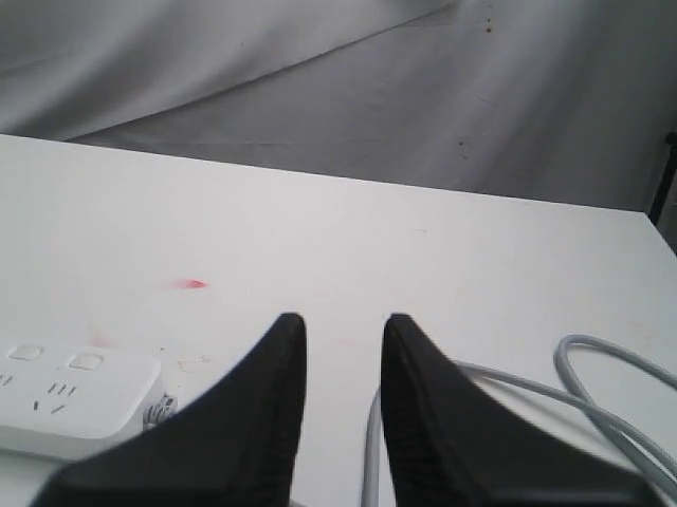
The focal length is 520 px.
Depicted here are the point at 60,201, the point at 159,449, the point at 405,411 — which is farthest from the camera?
the point at 60,201

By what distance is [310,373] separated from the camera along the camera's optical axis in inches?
15.34

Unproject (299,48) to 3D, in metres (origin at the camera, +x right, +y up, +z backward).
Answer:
(-0.082, 0.401, -1.146)

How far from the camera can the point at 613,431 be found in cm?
36.4

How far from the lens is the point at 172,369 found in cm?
38.3

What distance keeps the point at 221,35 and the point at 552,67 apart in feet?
2.355

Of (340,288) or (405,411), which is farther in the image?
(340,288)

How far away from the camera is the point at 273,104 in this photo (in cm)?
121.1

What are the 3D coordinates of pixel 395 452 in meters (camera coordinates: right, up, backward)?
(0.011, -0.043, -0.102)

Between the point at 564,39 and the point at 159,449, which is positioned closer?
the point at 159,449

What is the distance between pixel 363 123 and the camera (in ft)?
3.976

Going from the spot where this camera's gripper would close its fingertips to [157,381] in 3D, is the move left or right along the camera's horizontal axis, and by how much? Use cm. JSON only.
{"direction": "left", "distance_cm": 11.7}

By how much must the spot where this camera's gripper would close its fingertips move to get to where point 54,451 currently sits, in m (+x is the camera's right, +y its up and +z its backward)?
(-0.163, -0.092, -0.180)

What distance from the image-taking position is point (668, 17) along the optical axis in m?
1.054

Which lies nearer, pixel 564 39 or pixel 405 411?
pixel 405 411

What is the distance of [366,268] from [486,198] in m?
0.243

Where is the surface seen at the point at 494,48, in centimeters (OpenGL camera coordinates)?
(33.3, 38.8, -111.3)

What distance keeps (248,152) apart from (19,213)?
737 mm

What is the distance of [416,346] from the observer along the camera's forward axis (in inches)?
3.90

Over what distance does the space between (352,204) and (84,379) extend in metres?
0.381

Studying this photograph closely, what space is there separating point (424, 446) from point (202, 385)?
32.8cm

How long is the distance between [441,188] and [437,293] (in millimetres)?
816

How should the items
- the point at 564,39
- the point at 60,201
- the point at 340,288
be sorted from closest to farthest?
the point at 340,288, the point at 60,201, the point at 564,39

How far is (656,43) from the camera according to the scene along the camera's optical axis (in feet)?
3.529

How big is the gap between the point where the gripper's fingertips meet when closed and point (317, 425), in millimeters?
249

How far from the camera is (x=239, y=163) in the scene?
1.284 metres

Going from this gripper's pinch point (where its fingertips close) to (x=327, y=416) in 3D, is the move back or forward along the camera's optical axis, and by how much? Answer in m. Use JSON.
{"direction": "forward", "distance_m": 0.236}
